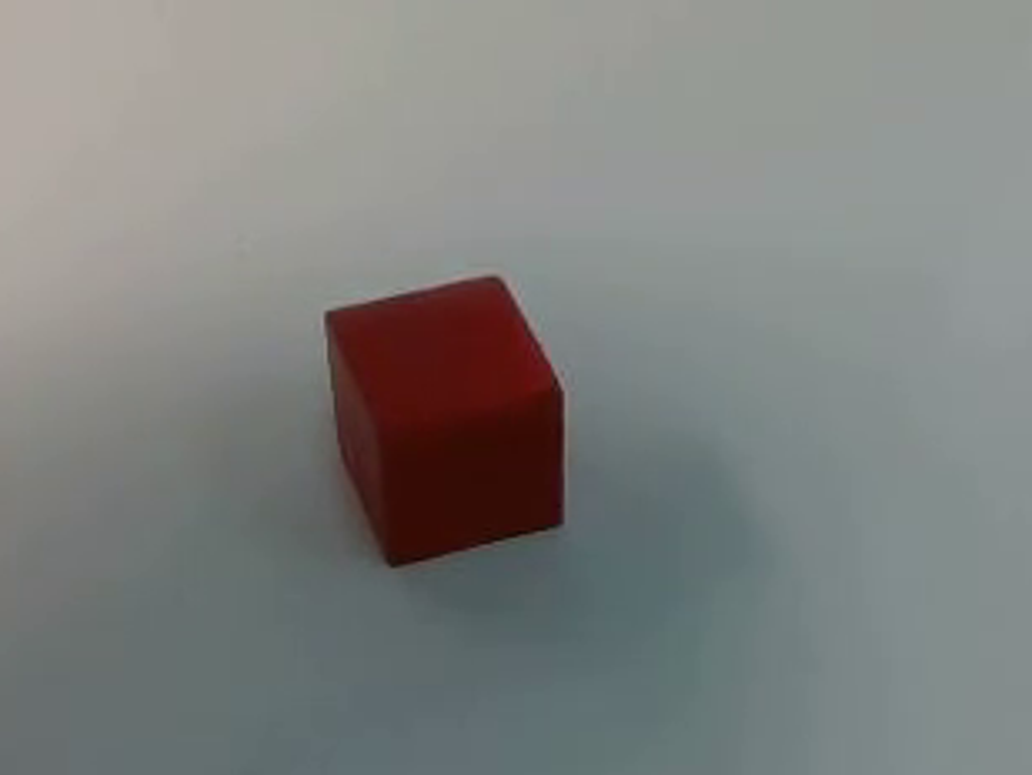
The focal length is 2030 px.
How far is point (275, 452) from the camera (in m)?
0.566
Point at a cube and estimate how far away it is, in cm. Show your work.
Location: (452, 405)
Opposite edges: (420, 293), (481, 543)
Size in the image = √((481 - 420)² + (543 - 293)²) = 257 px
Actual size ≈ 6.7 cm
Depth = focal length × actual size / size in the image = 2030 × 6.7 / 257 = 52.9 cm
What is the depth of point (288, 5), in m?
0.719
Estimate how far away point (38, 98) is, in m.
0.681
